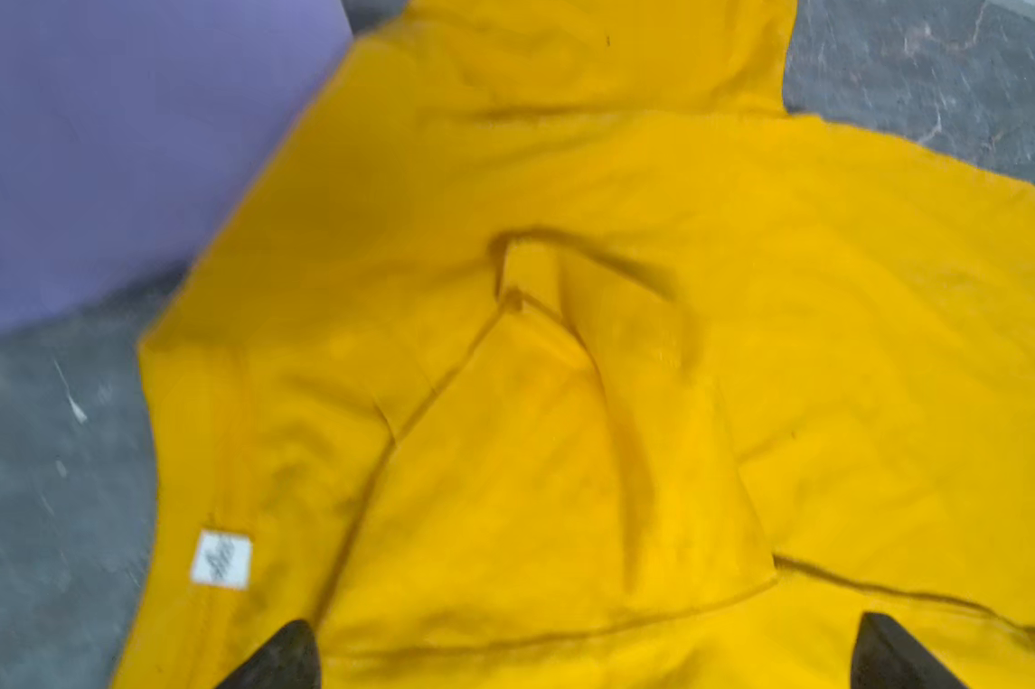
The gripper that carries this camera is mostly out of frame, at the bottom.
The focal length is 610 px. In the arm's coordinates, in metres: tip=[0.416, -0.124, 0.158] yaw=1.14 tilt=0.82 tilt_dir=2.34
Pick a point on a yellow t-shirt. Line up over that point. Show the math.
Yellow t-shirt: pixel (622, 374)
Going straight down, the gripper lands at: (449, 572)
Offset right in the picture ≈ 0.068 m
Offset up in the picture ≈ 0.072 m
Picture right, in the arm's axes = (cos(yaw), sin(yaw)) = (cos(1.14), sin(1.14)) = (0.418, 0.909)
Picture up, in the arm's axes = (-sin(yaw), cos(yaw)) = (-0.909, 0.418)
Move = offset right × picture right + offset up × picture up = 0.068 × (0.418, 0.909) + 0.072 × (-0.909, 0.418) = (-0.037, 0.092) m
Goal = tip + move = (0.416, -0.124) + (-0.037, 0.092) = (0.379, -0.032) m
Length of the move = √((-0.037)² + 0.092²) = 0.099 m
Lined up before moving (within 0.02 m)? 0.099 ≥ 0.02, so no
